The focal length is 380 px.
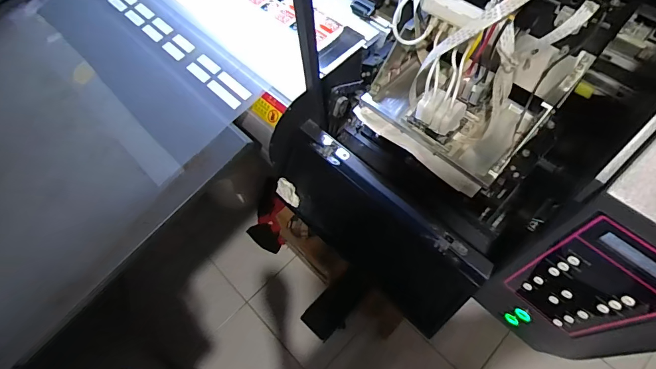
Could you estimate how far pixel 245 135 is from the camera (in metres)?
0.624

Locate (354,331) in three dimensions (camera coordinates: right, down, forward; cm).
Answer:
(10.0, 55.9, 142.7)

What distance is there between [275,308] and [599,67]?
1311 mm

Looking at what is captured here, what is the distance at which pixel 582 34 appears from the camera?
1.461 ft

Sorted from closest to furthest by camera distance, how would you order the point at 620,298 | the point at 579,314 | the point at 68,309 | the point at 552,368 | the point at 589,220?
the point at 589,220 < the point at 620,298 < the point at 579,314 < the point at 68,309 < the point at 552,368

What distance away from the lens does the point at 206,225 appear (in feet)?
5.151

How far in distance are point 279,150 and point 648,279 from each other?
0.531 metres

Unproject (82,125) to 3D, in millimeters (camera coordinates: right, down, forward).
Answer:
(-440, -105, 671)

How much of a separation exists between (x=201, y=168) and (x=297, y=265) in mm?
1064

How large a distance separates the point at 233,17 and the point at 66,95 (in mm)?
352

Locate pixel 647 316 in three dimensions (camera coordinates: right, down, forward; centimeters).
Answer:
(29.5, 12.2, 34.7)

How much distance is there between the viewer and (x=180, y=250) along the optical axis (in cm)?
151.1

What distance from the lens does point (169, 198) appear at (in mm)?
575

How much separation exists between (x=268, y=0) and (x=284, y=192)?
382mm

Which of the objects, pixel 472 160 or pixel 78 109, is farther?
pixel 78 109

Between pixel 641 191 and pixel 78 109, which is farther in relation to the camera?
pixel 78 109

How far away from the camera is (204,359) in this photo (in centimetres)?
136.1

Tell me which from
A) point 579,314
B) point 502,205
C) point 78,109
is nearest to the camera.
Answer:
point 579,314

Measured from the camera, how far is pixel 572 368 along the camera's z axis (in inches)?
54.24

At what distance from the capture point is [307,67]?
0.571 metres

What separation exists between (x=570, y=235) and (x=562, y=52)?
260 mm

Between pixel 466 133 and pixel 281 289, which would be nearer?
pixel 466 133

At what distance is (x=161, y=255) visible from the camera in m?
1.448
